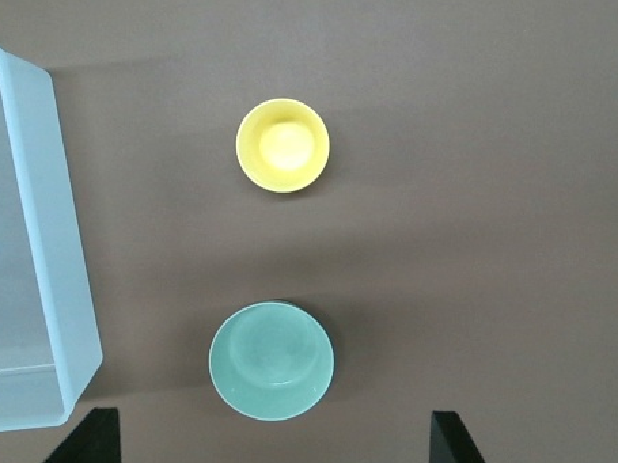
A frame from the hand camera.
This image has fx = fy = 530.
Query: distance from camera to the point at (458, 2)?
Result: Approximately 0.491 m.
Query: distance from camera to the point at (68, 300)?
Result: Approximately 0.475 m.
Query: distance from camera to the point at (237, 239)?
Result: Approximately 0.530 m.
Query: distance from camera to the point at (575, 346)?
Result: Approximately 0.552 m.
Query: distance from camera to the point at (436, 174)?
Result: Approximately 0.519 m.
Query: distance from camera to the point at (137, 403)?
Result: Approximately 0.560 m.
